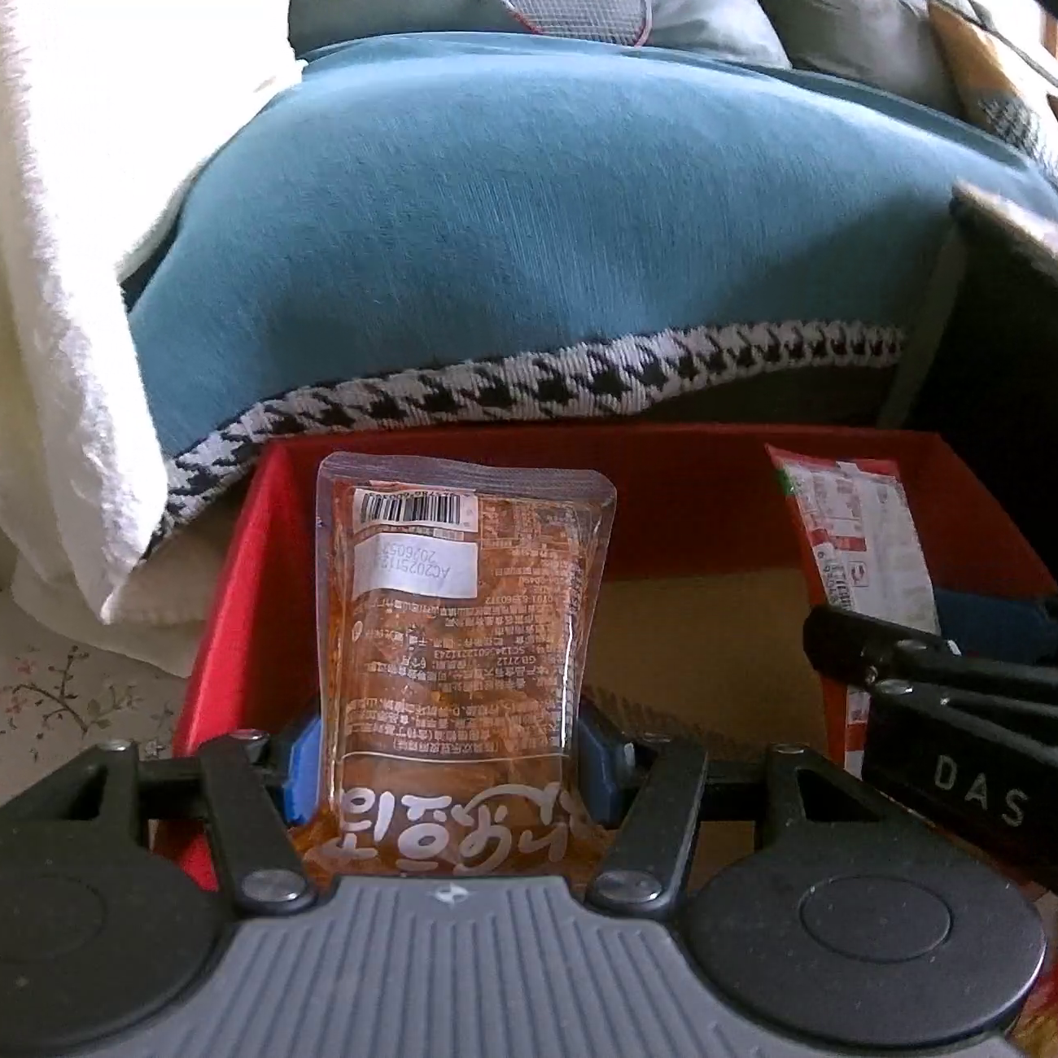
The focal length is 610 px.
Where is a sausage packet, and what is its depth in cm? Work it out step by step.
Pixel: (456, 574)
Endpoints: (319, 664), (582, 671)
Size in pixels = sqrt((582 - 319)^2 + (671 - 664)^2) = 263 px
Physical size: about 6.0 cm
Depth = focal length * physical size / size in pixels = 610 * 6.0 / 263 = 13.9 cm
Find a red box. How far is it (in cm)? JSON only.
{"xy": [700, 504], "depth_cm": 21.3}
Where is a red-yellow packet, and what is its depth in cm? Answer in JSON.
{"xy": [863, 560], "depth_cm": 14.7}
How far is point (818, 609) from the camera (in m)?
0.140
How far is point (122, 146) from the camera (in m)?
0.131
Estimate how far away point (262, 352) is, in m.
0.169
